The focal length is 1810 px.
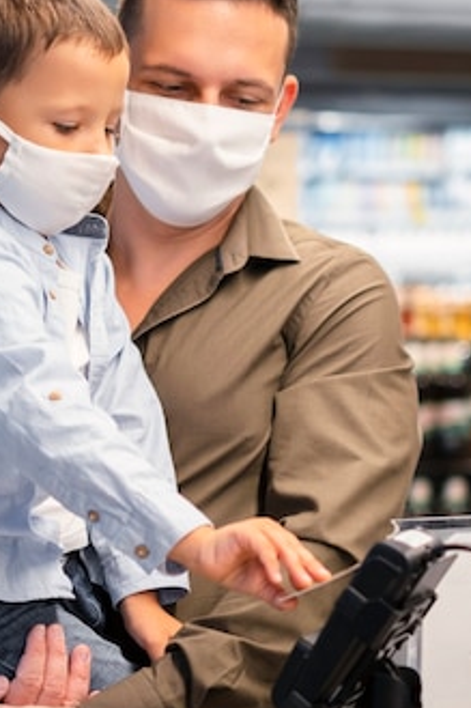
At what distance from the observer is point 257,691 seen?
1.66 m

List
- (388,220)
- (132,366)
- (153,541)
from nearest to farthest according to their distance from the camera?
(153,541) → (132,366) → (388,220)

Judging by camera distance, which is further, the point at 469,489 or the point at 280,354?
the point at 469,489

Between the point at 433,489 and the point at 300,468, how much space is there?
339 inches

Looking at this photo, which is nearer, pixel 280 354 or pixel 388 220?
pixel 280 354

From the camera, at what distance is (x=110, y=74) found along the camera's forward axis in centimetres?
166

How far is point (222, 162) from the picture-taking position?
1.88m

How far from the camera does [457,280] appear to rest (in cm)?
1261

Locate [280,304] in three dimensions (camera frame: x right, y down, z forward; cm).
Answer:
(5, -5, 185)

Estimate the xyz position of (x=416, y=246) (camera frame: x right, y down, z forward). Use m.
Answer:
(1.24, -0.74, 12.57)

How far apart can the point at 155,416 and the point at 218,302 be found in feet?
0.61

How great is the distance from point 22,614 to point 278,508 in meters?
0.27

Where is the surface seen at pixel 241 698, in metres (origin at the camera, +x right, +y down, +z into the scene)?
(0.01, 0.32, 1.65)

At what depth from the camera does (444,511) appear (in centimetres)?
1015

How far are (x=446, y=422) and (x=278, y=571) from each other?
8738mm

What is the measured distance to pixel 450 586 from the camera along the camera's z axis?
1.64 metres

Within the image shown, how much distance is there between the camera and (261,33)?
184 centimetres

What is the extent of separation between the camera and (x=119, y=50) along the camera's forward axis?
5.50 ft

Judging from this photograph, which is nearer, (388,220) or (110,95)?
(110,95)

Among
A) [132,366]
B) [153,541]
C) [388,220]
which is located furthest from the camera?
[388,220]

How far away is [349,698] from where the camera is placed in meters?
1.37

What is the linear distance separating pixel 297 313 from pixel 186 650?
1.27ft

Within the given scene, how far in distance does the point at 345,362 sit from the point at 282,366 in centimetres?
7
